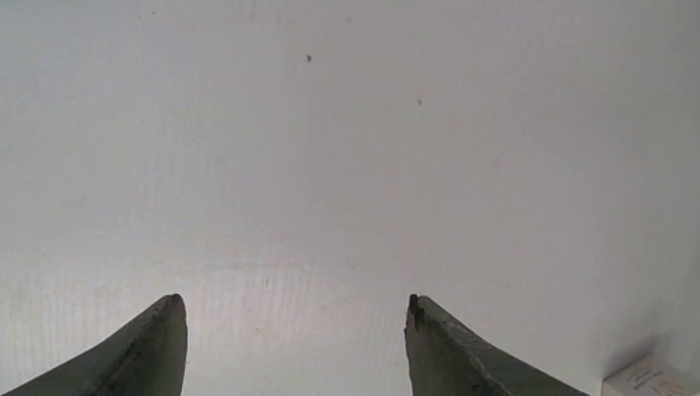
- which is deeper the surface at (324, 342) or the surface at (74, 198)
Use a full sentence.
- Looking at the surface at (324, 342) and the surface at (74, 198), the one further back is the surface at (324, 342).
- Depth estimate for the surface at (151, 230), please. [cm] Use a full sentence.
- The distance from the camera to the surface at (151, 230) is 25.0 centimeters.
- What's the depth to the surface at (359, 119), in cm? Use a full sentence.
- The camera depth at the surface at (359, 119) is 29.0 centimeters.
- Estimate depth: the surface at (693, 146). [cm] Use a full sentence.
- The z-distance from the camera to the surface at (693, 146) is 44.5 centimeters.
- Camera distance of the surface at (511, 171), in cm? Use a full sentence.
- The surface at (511, 171) has a depth from the camera of 35.6 centimeters.
